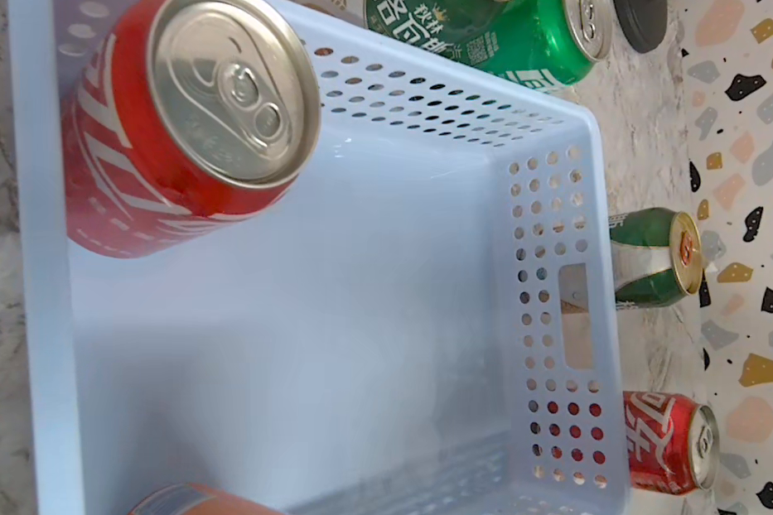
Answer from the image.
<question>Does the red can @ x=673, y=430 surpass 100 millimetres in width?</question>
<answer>no</answer>
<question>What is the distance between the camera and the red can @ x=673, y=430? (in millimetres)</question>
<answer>roughly 370 millimetres</answer>
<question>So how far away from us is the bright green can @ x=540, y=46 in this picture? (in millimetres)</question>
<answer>roughly 301 millimetres</answer>
